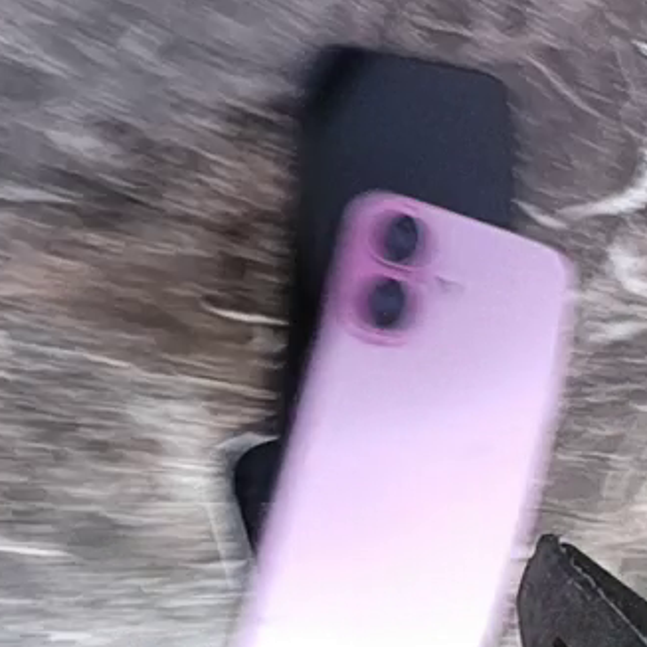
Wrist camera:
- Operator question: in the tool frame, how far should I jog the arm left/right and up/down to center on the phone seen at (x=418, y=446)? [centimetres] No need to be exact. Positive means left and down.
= -5, 3
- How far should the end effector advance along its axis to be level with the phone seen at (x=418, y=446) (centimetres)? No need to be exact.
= 7
